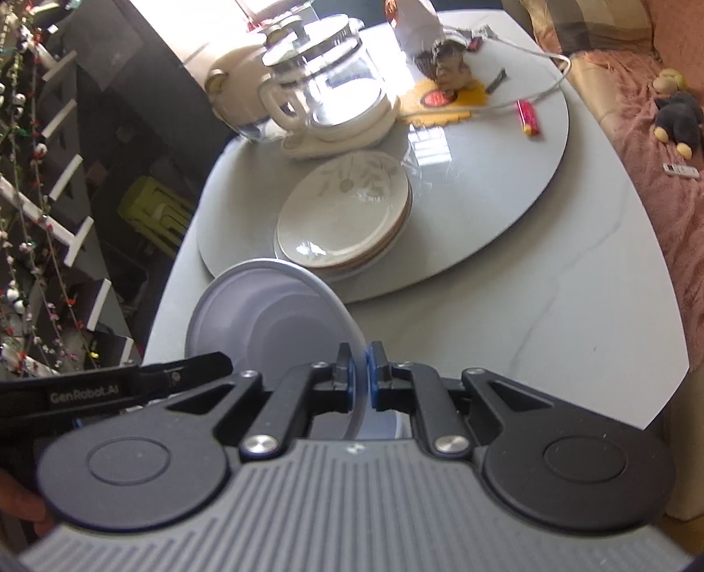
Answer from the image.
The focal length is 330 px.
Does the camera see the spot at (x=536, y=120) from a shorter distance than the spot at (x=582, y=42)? yes
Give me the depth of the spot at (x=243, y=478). 1.8in
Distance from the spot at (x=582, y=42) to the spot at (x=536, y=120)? 49.4in
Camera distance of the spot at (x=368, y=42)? 32.2in
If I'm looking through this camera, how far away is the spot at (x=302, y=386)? 3.4in
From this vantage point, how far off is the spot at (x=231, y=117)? 24.6in
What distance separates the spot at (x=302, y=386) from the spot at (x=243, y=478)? 1.6in
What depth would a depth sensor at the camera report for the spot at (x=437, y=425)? 2.4in
